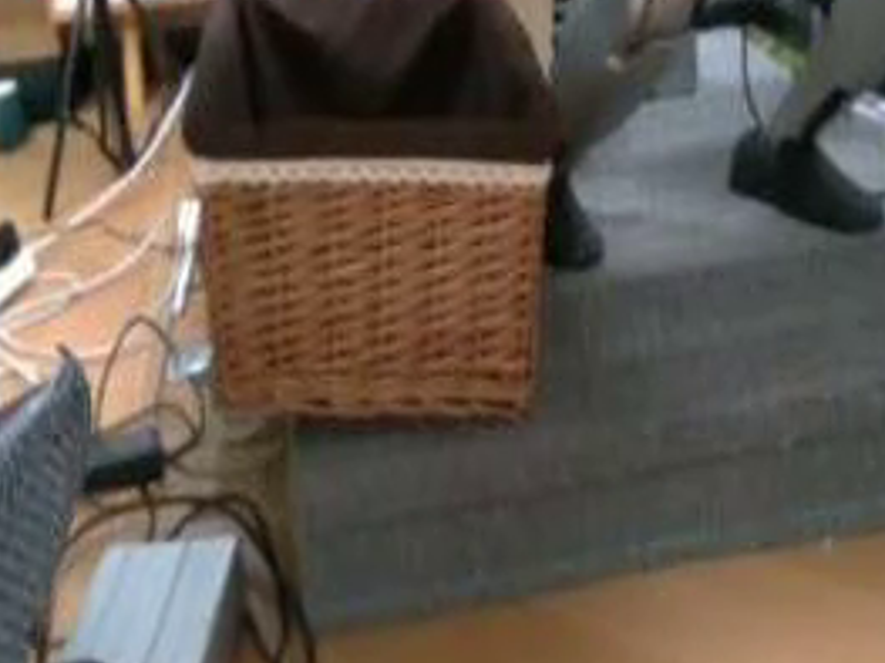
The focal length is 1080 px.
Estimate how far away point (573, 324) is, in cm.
113.0
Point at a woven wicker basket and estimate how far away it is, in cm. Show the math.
Pixel: (375, 281)
Edges: (210, 287), (540, 287)
Size in pixels = 540 - 210 = 330 px
Real size ≈ 29.1 cm
Depth = focal length · real size / size in pixels = 1080 · 29.1 / 330 = 95.2 cm
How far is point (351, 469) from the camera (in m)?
0.973
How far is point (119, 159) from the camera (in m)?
2.048
